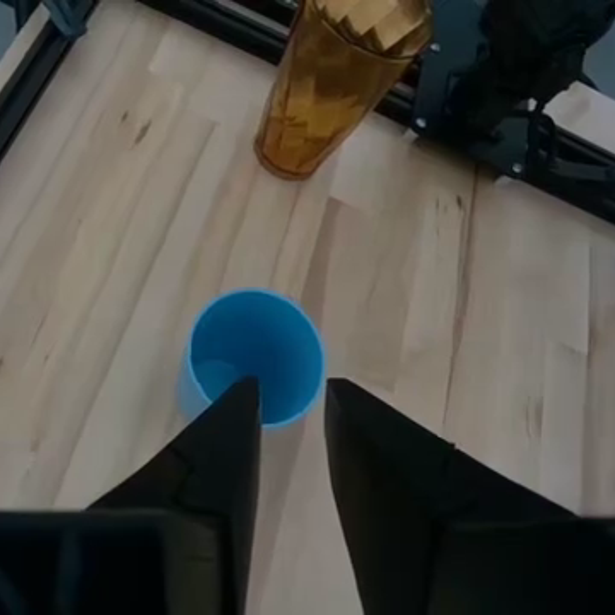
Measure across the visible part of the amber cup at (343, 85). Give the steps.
Real size ≈ 7.6 cm
Edge pixels: (280, 64), (382, 98)
Size in the image = √((382 − 280)² + (98 − 64)²) = 108 px
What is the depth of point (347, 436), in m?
0.092
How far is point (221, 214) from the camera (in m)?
0.447
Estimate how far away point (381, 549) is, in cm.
7.9
